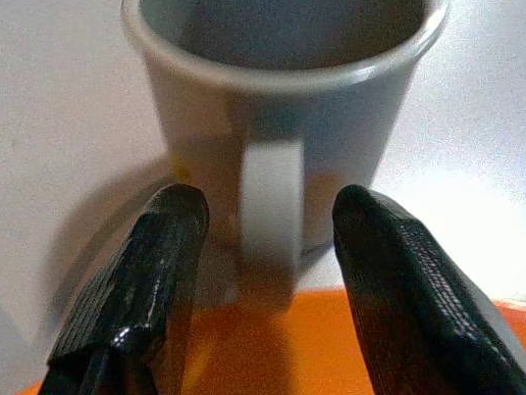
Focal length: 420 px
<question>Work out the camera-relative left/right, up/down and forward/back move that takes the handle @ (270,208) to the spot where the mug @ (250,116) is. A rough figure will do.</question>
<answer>0 cm to the left / 2 cm up / 1 cm forward</answer>
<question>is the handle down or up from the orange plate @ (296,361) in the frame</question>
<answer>Up</answer>
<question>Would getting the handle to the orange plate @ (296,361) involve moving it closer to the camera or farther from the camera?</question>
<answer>Farther</answer>
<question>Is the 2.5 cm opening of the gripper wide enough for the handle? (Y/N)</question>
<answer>Y</answer>
